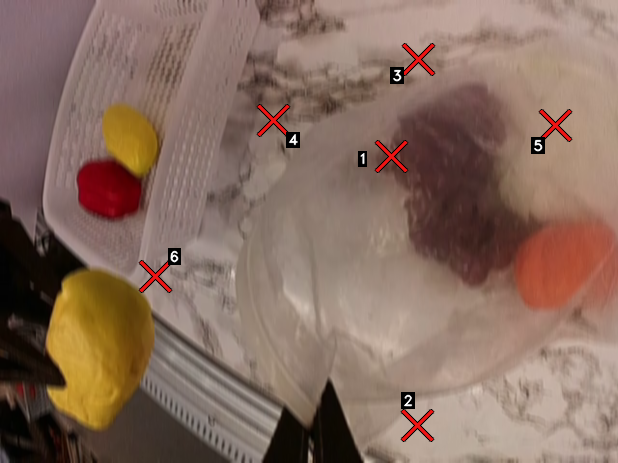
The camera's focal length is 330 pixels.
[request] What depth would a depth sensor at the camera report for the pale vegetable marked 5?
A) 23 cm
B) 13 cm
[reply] A)
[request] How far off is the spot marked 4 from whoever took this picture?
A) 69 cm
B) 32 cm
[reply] B)
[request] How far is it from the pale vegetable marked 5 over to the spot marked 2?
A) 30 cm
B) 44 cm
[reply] A)
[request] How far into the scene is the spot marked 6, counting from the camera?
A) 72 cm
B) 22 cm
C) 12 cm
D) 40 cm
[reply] D)
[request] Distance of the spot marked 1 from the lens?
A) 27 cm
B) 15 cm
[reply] A)
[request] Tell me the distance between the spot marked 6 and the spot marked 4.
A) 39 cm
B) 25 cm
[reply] B)
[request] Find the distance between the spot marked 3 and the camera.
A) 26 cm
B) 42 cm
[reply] A)
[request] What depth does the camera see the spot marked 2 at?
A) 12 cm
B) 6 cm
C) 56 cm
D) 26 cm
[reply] D)
